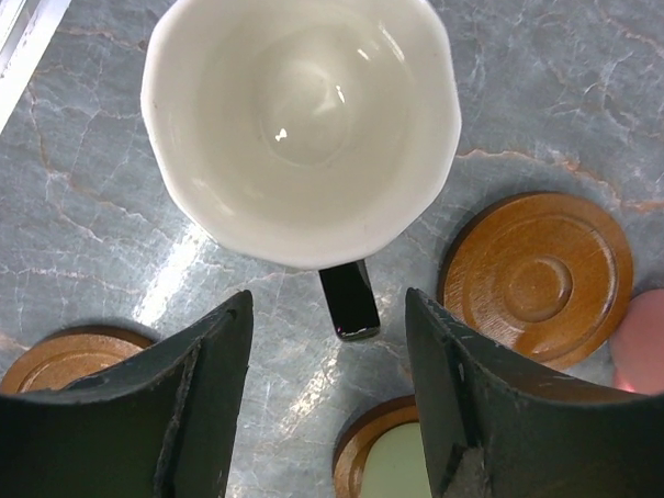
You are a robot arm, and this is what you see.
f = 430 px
Q1. depth of the bare coaster near [538, 275]
(in cm) A rough figure will do.
A1. 24cm.

Q2. Tell me how far it is between pixel [145, 40] and pixel [603, 240]. (in cm) A rough figure will do.
A2. 26cm.

Q3. Let me check the distance from pixel [345, 460] to the bare coaster near [538, 275]. (in cm) A rough figure will do.
A3. 16cm.

Q4. How far into the scene is pixel [168, 264], counting from the camera? (in cm) A rough figure will do.
A4. 24cm.

Q5. please estimate depth for pixel [462, 353]
(in cm) A rough figure will do.
A5. 9cm.

Q6. What's the as-the-crow-flies distance from pixel [168, 264] to pixel [462, 353]? (in cm) A rough figure will do.
A6. 19cm.

Q7. Camera-to-pixel [145, 40] range? (in cm) A rough figure will do.
A7. 21cm.

Q8. What depth does the camera see pixel [345, 460] at? (in cm) A rough figure will do.
A8. 26cm.

